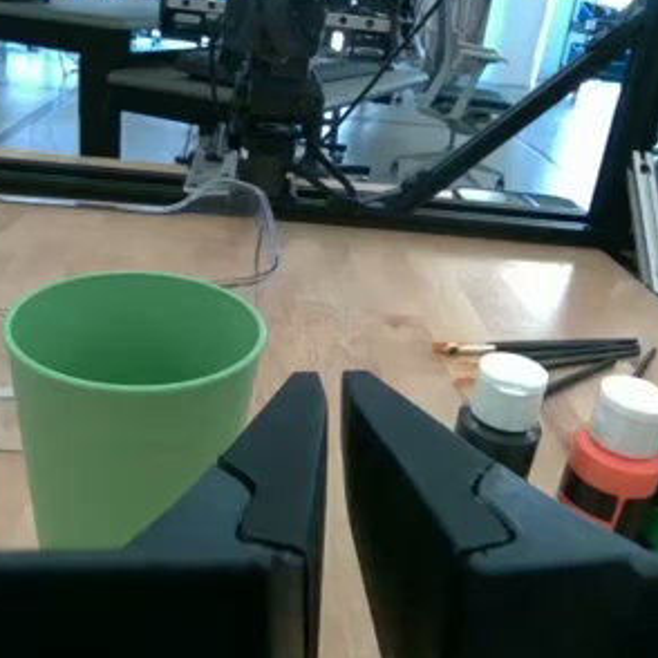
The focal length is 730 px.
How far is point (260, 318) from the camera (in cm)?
24.9
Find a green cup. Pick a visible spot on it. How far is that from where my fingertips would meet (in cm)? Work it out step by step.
Where the fingertips would meet: at (326, 396), depth ≈ 11.0 cm
Green cup: at (135, 343), depth ≈ 27.6 cm
Ahead = object depth - fingertip depth = 27.6 - 11.0 = 16.6 cm
Right of the fingertips ≈ -5.7 cm
Down from the fingertips ≈ 0.9 cm
Straight-line distance = √(ahead² + right² + down²) = √(16.6² + (-5.7)² + 0.9²) = 17.6 cm
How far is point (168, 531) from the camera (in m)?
0.061
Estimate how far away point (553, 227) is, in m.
0.757
